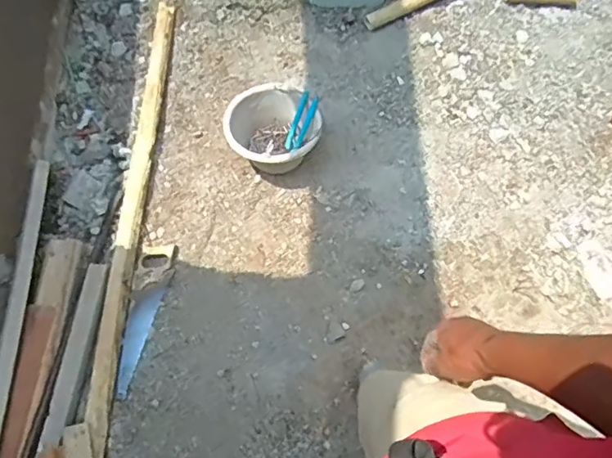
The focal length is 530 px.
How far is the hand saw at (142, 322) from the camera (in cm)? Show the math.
Edge pixels: (163, 245), (116, 398)
Real size ≈ 42.1 cm
Apparent size = √((163 − 116)² + (398 − 245)²) = 160 px
Distance from the camera = focal length × real size ÷ apparent size = 530 × 42.1 ÷ 160 = 139.5 cm
